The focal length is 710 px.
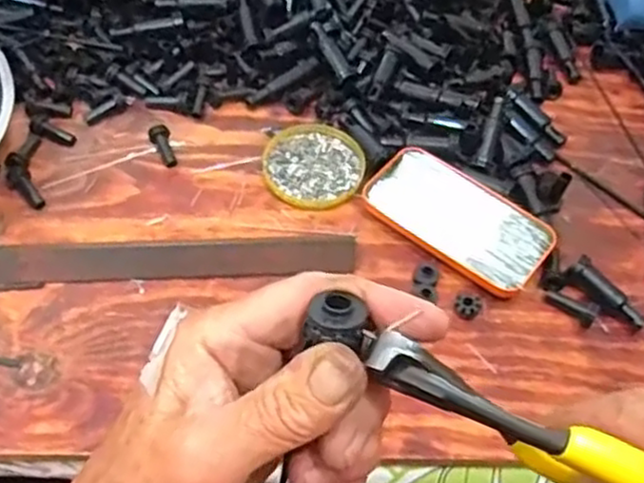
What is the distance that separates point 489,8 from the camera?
28.73 inches

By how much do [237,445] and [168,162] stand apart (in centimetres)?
41.7

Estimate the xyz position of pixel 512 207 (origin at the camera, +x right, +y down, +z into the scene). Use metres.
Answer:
(0.154, -0.027, 0.582)

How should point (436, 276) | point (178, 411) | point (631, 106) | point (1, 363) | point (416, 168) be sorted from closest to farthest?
point (178, 411)
point (1, 363)
point (436, 276)
point (416, 168)
point (631, 106)

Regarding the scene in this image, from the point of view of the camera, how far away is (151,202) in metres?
0.579

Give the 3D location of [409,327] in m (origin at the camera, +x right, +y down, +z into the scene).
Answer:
(0.027, 0.027, 0.222)

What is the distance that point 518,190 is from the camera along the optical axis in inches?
23.20

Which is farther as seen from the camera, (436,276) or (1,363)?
(436,276)

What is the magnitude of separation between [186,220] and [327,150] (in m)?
0.136

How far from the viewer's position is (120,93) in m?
0.633

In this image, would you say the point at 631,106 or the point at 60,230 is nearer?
the point at 60,230

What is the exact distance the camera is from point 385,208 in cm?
58.3

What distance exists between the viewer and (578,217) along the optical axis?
599 mm

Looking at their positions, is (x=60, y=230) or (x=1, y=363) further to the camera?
(x=60, y=230)

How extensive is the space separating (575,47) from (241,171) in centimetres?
37.0

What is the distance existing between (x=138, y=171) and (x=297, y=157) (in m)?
0.134

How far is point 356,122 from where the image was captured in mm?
629

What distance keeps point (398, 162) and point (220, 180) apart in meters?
0.149

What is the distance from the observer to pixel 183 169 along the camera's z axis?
1.964 feet

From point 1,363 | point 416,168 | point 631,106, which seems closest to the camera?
point 1,363

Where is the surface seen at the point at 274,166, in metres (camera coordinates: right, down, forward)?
(-0.040, -0.062, 0.596)

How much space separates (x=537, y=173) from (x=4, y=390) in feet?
1.443

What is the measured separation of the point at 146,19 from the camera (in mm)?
674
